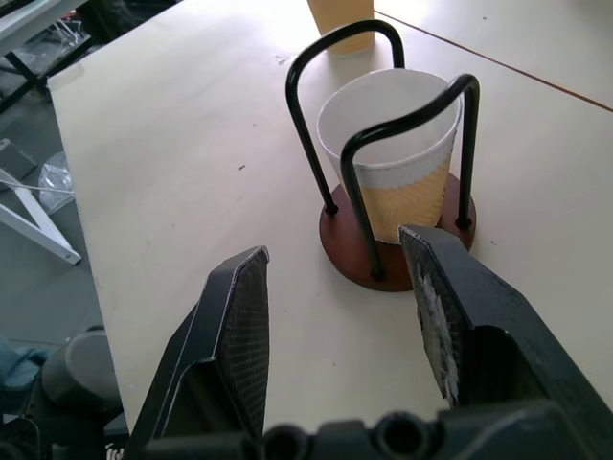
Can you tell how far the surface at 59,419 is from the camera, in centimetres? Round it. Maybe 36 cm.
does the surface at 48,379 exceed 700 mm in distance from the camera no
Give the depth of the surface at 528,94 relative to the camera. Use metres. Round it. I'd estimate 0.30 m.
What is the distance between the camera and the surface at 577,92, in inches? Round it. It's roughly 11 in from the lens.
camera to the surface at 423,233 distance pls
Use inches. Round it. About 3 in from the camera.
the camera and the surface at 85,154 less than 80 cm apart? yes
